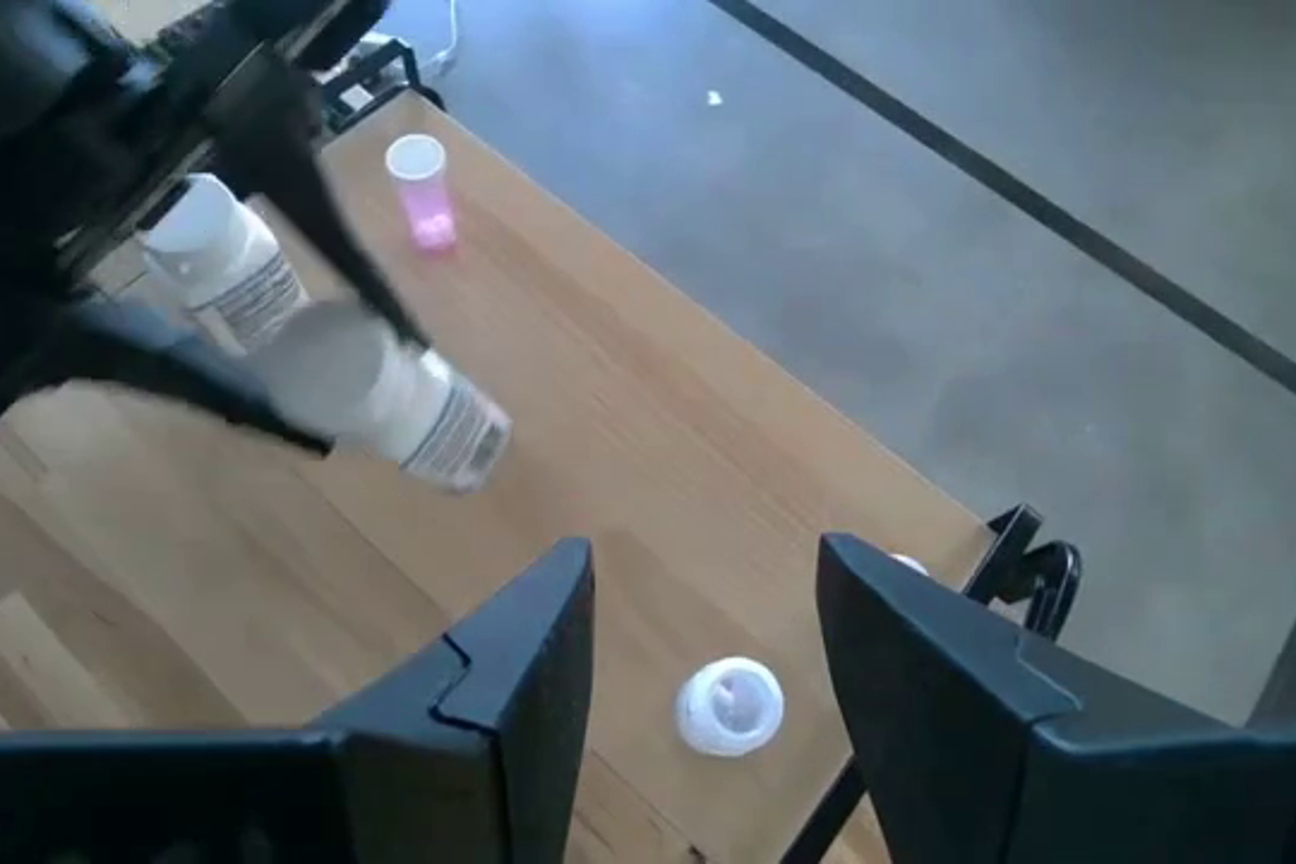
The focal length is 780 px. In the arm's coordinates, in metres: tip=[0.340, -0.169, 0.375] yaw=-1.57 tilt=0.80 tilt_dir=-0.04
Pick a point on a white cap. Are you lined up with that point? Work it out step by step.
White cap: pixel (728, 704)
Where the gripper would land if lowered vertically: (642, 723)
Offset right in the picture: about 0.026 m
Offset up in the picture: about 0.000 m
Picture right, in the arm's axes = (cos(yaw), sin(yaw)) = (cos(-1.57), sin(-1.57)) = (0.001, -1.000)
Picture up, in the arm's axes = (-sin(yaw), cos(yaw)) = (1.000, 0.001)
Move = offset right * picture right + offset up * picture up = 0.026 * (0.001, -1.000) + 0.000 * (1.000, 0.001) = (0.000, -0.026) m
New position = tip + move = (0.340, -0.169) + (0.000, -0.026) = (0.340, -0.195) m
Distance to move = sqrt(0.000^2 + (-0.026)^2) = 0.026 m
Lined up (within 0.02 m)? 0.026 >= 0.02, so no
